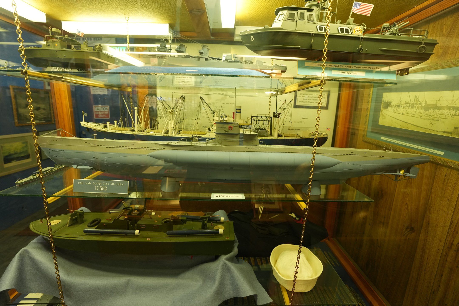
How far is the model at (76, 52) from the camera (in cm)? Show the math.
Endpoints: (24, 52), (121, 60)
Real size ≈ 27.9 cm
Apparent size = √((121 - 24)² + (60 - 52)²) = 97 px
Focal length ≈ 200 px
Depth = focal length × real size / apparent size = 200 × 27.9 / 97 = 57.5 cm
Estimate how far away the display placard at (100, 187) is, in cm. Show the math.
Endpoints: (72, 185), (128, 187)
Real size ≈ 18.8 cm
Apparent size = √((128 - 72)² + (187 - 185)²) = 56 px
Depth = focal length × real size / apparent size = 200 × 18.8 / 56 = 67.1 cm
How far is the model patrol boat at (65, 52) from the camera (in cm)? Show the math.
Endpoints: (24, 50), (115, 59)
Real size ≈ 26.3 cm
Apparent size = √((115 - 24)² + (59 - 50)²) = 91 px
Depth = focal length × real size / apparent size = 200 × 26.3 / 91 = 57.8 cm
